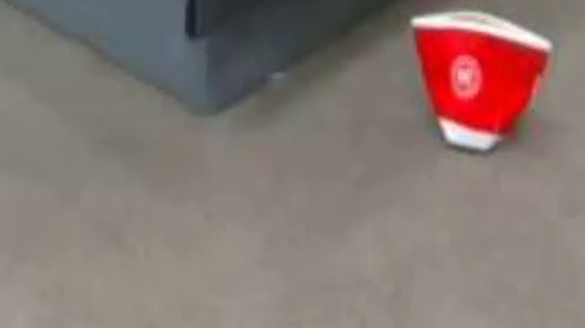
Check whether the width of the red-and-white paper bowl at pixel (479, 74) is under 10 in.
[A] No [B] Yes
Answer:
[B]
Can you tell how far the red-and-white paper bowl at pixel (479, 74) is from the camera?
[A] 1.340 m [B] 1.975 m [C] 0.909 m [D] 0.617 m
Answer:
[C]
